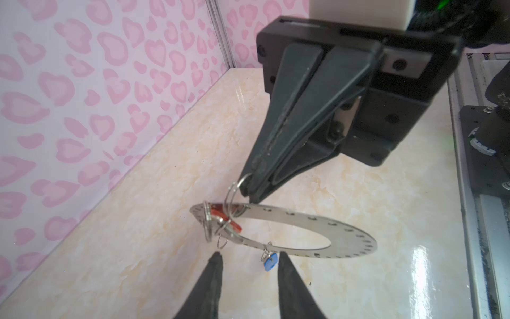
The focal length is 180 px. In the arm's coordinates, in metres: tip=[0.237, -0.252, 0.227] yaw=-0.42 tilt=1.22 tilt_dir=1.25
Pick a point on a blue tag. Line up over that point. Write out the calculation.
Blue tag: at (270, 264)
Where the gripper would land: (286, 307)
Error right in the picture ≈ -0.017 m
Error up in the picture ≈ 0.051 m
Picture right, in the arm's axes = (cos(yaw), sin(yaw)) = (cos(-0.42), sin(-0.42)) = (0.913, -0.408)
Picture up, in the arm's axes = (-sin(yaw), cos(yaw)) = (0.408, 0.913)
Move = error right · picture right + error up · picture up = -0.017 · (0.913, -0.408) + 0.051 · (0.408, 0.913) = (0.005, 0.053) m
Target = tip + move = (0.237, -0.252) + (0.005, 0.053) = (0.242, -0.199) m
Length of the move = √(0.005² + 0.053²) = 0.053 m
Lined up to begin with (within 0.02 m)? 0.053 ≥ 0.02, so no
